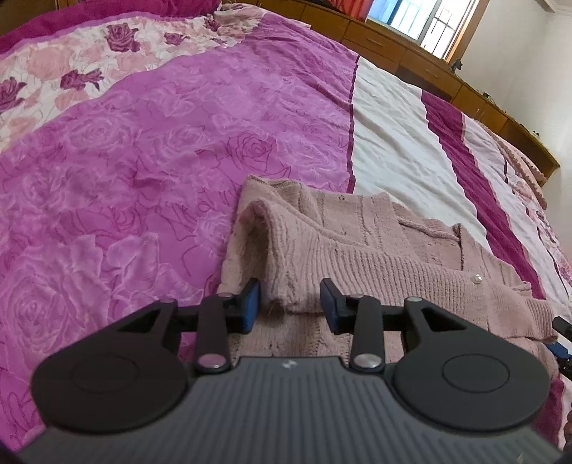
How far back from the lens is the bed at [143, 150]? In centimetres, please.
Approximately 25.1 cm.
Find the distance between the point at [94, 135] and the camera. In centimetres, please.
Approximately 24.2 cm.
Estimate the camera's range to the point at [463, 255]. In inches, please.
Approximately 12.0 in.
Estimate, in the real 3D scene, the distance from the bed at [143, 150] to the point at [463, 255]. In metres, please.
Approximately 0.418 m.
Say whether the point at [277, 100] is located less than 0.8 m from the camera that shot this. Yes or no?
Yes.
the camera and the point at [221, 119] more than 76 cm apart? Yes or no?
No.
